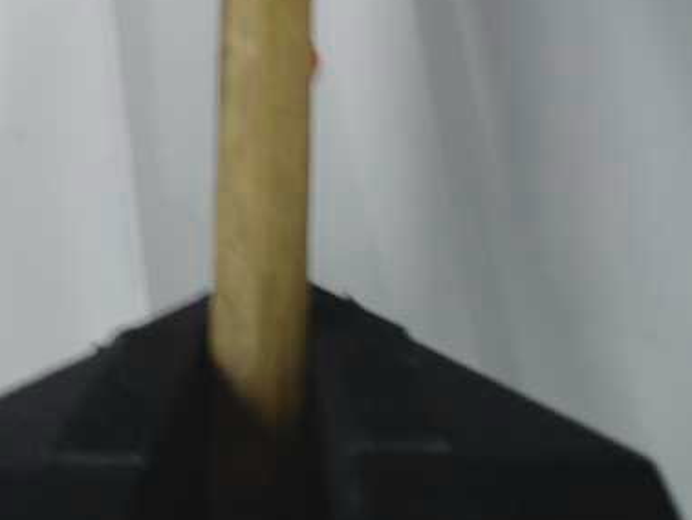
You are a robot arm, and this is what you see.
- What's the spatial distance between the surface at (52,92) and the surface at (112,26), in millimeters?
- 17 mm.
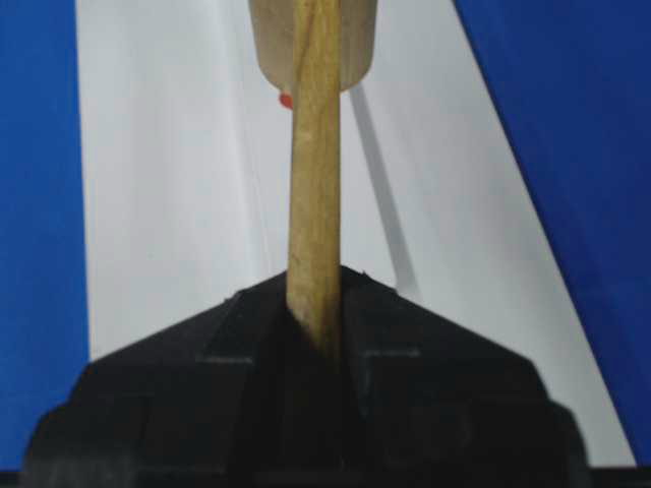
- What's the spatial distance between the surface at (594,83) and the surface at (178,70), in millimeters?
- 235 mm.
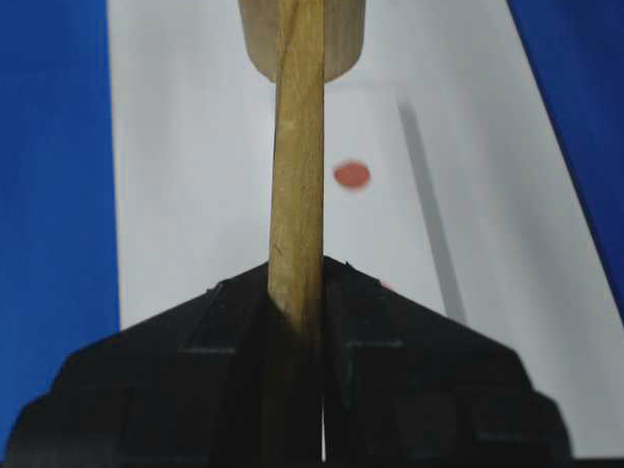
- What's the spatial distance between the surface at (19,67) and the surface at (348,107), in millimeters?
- 175 mm.
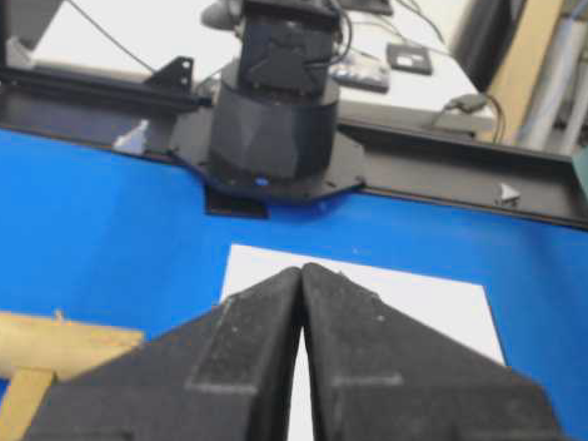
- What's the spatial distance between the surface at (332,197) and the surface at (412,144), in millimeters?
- 193 mm.
